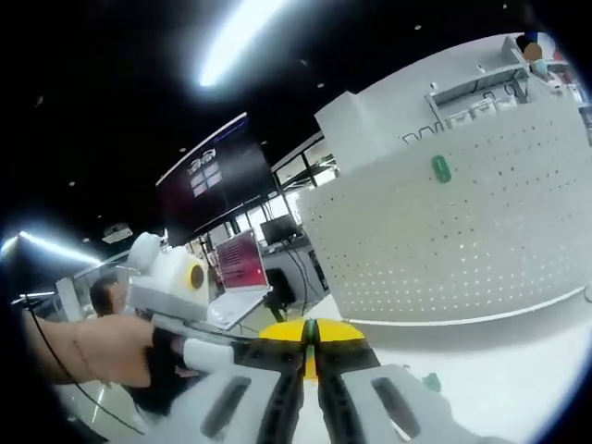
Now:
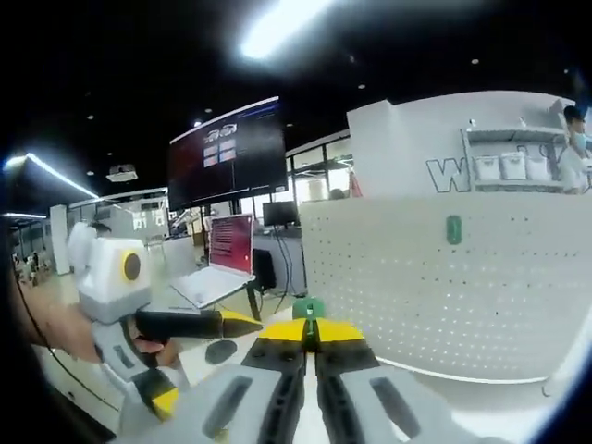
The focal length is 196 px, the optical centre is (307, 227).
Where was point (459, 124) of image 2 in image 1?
[422, 92]
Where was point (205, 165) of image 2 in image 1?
[196, 194]
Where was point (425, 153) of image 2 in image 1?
[399, 129]
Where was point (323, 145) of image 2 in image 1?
[301, 153]
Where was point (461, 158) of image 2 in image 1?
[434, 124]
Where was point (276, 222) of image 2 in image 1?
[278, 239]
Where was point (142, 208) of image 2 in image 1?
hidden
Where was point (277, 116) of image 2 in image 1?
[249, 129]
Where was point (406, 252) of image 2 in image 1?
[404, 207]
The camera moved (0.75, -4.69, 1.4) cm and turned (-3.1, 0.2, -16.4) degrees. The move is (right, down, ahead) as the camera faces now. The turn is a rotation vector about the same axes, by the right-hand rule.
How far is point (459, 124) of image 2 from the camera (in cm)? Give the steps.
In image 1: (422, 92)
Lens distortion: too large to triangulate
Depth by eye: about 175.6 cm
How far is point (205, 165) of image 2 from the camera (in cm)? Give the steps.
In image 1: (196, 194)
Lens distortion: too large to triangulate
Depth by eye: about 67.6 cm
